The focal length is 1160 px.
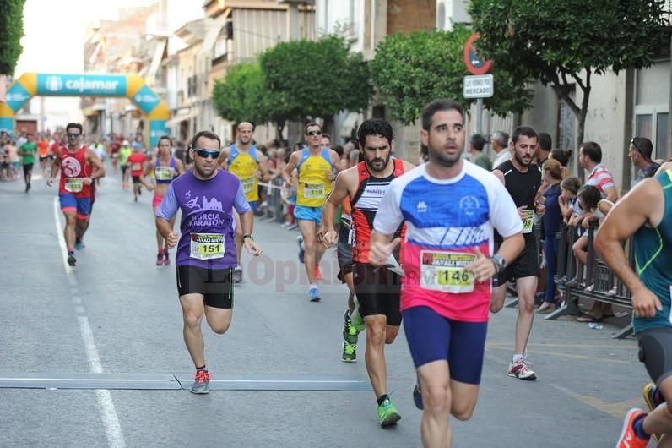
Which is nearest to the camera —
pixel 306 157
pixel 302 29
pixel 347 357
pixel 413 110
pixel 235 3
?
pixel 347 357

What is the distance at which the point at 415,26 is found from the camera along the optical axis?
34.4 m

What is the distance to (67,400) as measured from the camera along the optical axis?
7.54m

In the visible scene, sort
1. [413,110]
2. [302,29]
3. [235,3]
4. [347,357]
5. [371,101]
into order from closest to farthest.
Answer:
[347,357] < [413,110] < [371,101] < [302,29] < [235,3]

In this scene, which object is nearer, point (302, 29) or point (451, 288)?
point (451, 288)

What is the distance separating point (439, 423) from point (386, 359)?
4.13 metres

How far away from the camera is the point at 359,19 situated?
35.5 metres

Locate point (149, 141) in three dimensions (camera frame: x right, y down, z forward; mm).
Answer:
(-8727, -3842, 54344)

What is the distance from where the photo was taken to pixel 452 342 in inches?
220

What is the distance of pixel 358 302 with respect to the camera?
7660 mm

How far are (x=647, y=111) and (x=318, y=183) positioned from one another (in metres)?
7.03

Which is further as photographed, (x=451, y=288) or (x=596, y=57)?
(x=596, y=57)

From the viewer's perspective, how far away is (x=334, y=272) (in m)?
16.3

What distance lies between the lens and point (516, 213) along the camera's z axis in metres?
5.65

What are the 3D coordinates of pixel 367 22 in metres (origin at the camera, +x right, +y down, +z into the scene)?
(0.94, -5.95, 34.44)

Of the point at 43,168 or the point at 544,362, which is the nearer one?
the point at 544,362

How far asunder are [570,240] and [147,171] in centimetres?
1020

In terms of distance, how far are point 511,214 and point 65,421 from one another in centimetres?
303

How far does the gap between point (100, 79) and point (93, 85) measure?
45 cm

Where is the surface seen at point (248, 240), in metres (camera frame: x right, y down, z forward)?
(-0.64, 0.12, 8.53)

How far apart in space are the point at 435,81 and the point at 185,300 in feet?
52.1

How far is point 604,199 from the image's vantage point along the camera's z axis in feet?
37.6

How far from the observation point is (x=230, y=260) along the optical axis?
8.26 meters
